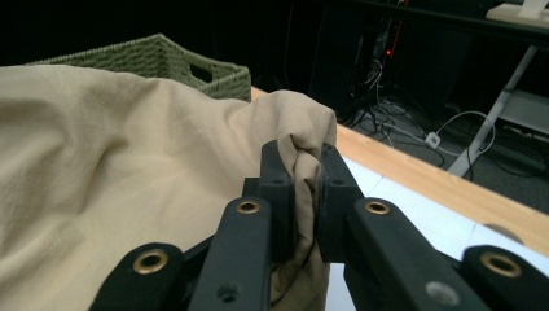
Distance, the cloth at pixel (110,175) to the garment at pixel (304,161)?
154 millimeters
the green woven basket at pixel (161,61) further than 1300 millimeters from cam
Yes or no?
no
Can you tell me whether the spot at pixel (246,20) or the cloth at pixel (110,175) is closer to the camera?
the cloth at pixel (110,175)
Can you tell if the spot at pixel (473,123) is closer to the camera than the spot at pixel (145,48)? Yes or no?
no
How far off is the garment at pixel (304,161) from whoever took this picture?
93 millimeters
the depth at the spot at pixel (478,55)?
1282 millimeters
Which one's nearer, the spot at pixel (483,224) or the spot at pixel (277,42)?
the spot at pixel (483,224)
